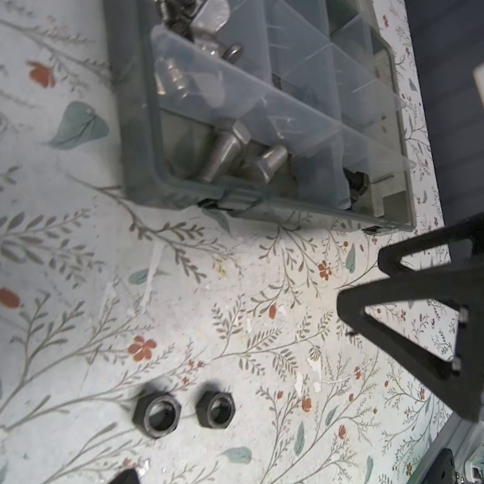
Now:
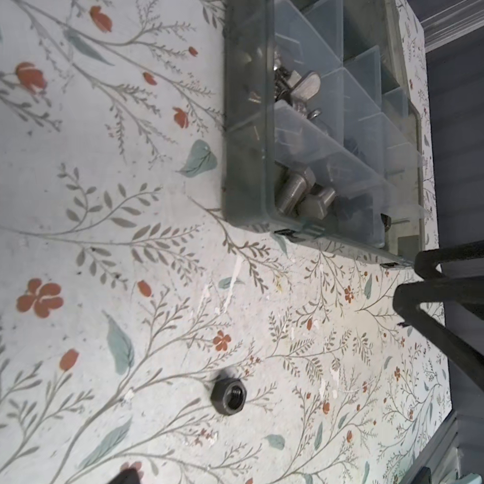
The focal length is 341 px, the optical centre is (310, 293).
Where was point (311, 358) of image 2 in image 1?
[279, 351]
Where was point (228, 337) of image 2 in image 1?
[152, 343]
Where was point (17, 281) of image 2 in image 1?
out of view
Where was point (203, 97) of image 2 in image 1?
[76, 47]
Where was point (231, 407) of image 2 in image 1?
[159, 428]
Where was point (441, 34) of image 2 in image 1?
out of view
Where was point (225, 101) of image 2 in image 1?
[109, 49]
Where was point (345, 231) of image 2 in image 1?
[310, 196]
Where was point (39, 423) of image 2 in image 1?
out of view
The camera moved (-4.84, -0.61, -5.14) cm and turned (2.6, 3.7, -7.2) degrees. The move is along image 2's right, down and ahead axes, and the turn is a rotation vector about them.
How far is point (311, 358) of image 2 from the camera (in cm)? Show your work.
In image 1: (279, 351)
Lens distortion: small
Corrected for the turn = (279, 351) rotated by (-2.6, -3.7, 7.2) degrees = (248, 362)
Parallax in x = 248 − 311 = -63 px
Pixels from centre = 248 − 310 = -62 px
Depth = (focal length × move right − pixels from centre × move ahead) ÷ parallax = (341 × (-4.84) − (-62) × (-5.14)) ÷ (-63) = (-1650.44 − 318.68) ÷ (-63) = -1969.12 ÷ (-63) = 31.3 cm
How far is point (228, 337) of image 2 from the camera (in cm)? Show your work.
In image 1: (152, 343)
Lens distortion: small
Corrected for the turn = (152, 343) rotated by (-2.6, -3.7, 7.2) degrees = (117, 338)
Parallax in x = 117 − 228 = -111 px
Pixels from centre = 117 − 310 = -193 px
Depth = (focal length × move right − pixels from centre × move ahead) ÷ parallax = (341 × (-4.84) − (-193) × (-5.14)) ÷ (-111) = (-1650.44 − 992.02) ÷ (-111) = -2642.46 ÷ (-111) = 23.8 cm
